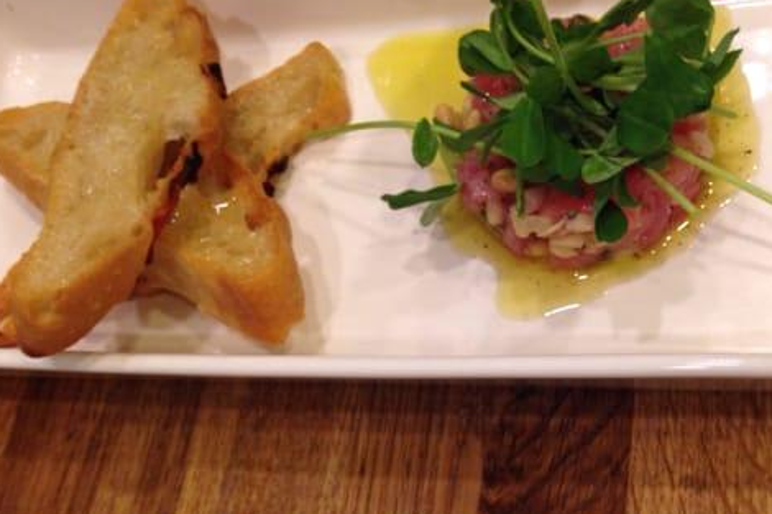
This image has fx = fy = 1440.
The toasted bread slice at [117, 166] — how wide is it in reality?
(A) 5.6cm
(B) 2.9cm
B
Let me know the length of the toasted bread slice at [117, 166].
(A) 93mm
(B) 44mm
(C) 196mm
A
